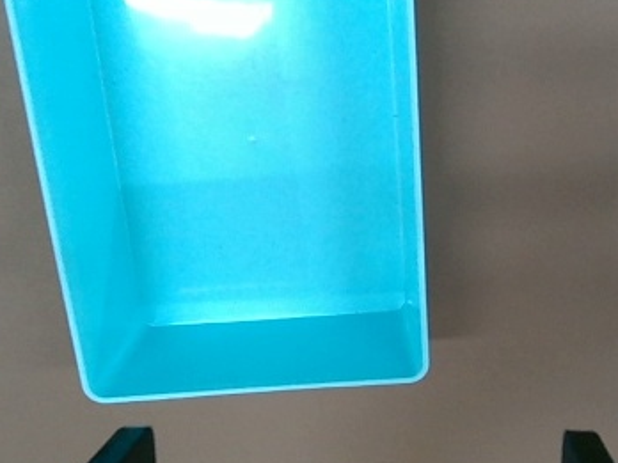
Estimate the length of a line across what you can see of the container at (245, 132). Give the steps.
Actual size ≈ 24.4 cm
Edge pixels: (36, 157), (422, 136)
Size in pixels = √((422 − 36)² + (157 − 136)²) = 387 px
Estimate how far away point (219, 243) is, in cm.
55.5
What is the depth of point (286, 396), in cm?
59.6
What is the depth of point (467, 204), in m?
0.556
